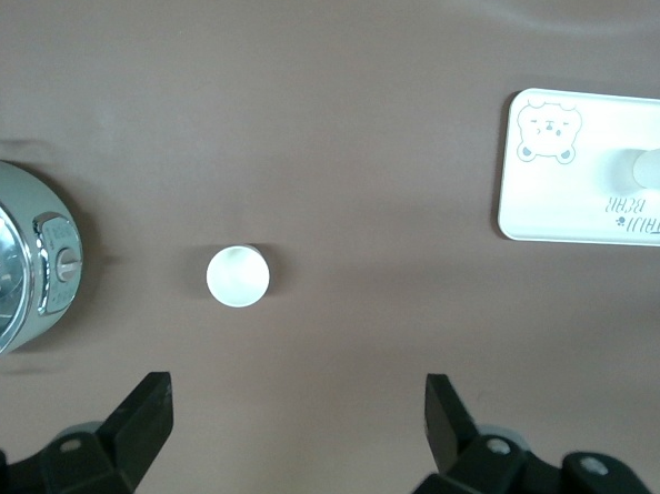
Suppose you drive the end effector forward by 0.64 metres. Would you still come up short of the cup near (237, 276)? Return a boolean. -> False
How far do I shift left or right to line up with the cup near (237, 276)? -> 0.101 metres to the left
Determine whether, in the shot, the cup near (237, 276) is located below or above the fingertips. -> Above
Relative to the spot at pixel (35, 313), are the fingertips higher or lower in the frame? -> Lower
